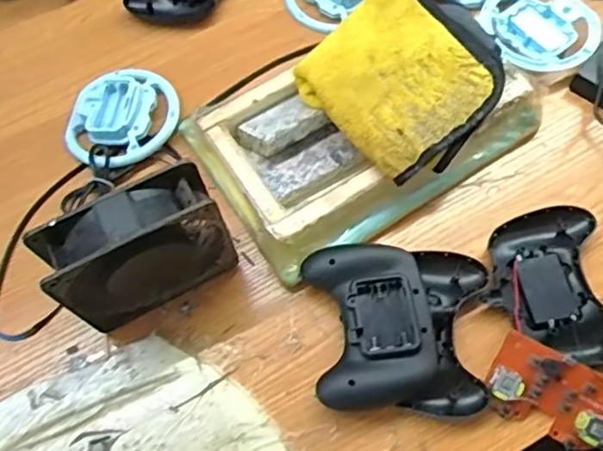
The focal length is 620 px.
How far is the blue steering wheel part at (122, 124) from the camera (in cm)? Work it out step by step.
Edges: (68, 119), (179, 118)
Physical size ≈ 9.9 cm
Size in pixels = √((179 - 68)² + (119 - 118)²) = 111 px
Depth = focal length · physical size / size in pixels = 620 · 9.9 / 111 = 55.3 cm
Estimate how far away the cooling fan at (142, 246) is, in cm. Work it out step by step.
Edges: (44, 292), (218, 206)
Physical size ≈ 13.8 cm
Size in pixels = √((218 - 44)² + (292 - 206)²) = 194 px
Depth = focal length · physical size / size in pixels = 620 · 13.8 / 194 = 44.1 cm
